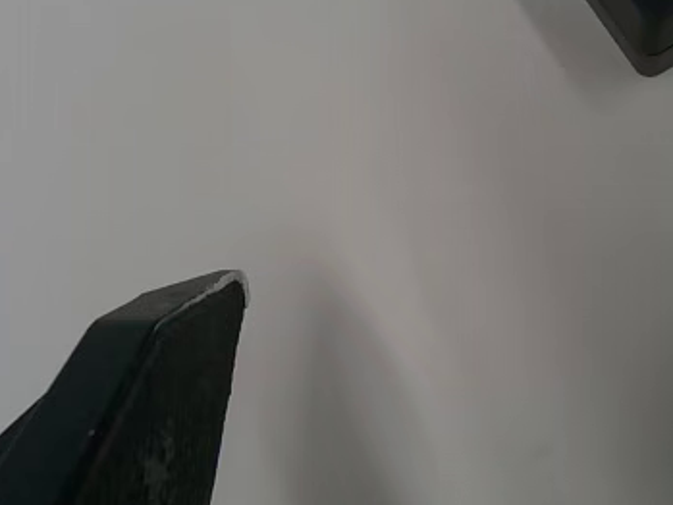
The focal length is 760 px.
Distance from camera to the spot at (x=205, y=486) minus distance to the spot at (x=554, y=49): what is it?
approx. -0.045 m

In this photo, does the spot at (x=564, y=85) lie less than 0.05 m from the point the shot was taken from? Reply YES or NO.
NO

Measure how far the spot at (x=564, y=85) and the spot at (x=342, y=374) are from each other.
approx. 0.064 m

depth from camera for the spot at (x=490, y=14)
approx. 0.139 m

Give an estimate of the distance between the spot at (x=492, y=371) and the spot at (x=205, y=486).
approx. 0.055 m

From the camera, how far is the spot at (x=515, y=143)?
approx. 0.132 m

